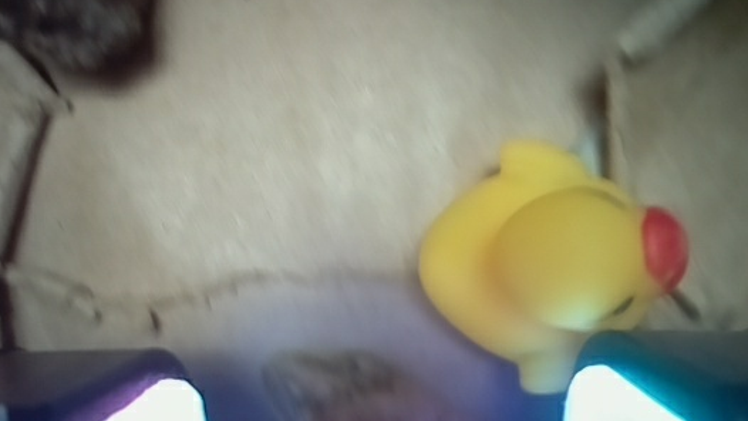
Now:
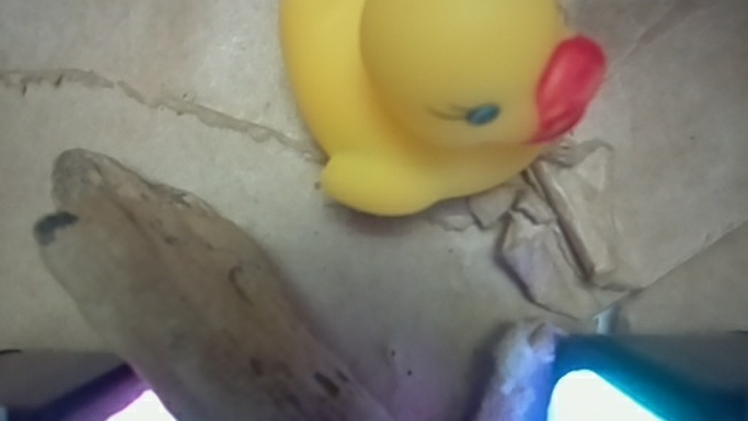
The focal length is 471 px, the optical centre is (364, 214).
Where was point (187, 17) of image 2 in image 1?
[320, 208]
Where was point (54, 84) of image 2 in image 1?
[232, 291]
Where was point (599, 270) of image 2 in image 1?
[700, 307]
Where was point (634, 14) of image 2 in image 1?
[664, 102]
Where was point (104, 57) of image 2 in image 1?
[265, 258]
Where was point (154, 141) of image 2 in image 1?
[327, 313]
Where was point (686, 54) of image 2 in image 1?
[711, 118]
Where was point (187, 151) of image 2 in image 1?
[355, 313]
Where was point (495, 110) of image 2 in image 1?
moved
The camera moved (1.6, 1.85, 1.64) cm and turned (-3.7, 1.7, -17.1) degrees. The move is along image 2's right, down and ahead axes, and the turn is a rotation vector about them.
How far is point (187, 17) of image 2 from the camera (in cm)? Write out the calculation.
In image 1: (320, 208)
Lens distortion: small
Without the rotation = (320, 208) rotated by (3.7, -1.7, 17.1) degrees = (314, 163)
Parallax in y = 163 - 17 = 146 px
Pixels from centre = 163 - 214 = -51 px
Depth = (focal length * move down - pixels from centre * move ahead) / parallax = (471 * 1.85 - (-51) * 1.64) / 146 = (871.35 - (-83.64)) / 146 = 954.99 / 146 = 6.5 cm
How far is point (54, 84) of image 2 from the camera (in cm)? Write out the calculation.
In image 1: (232, 291)
Lens distortion: too large to triangulate
Depth by eye ≈ 6.3 cm
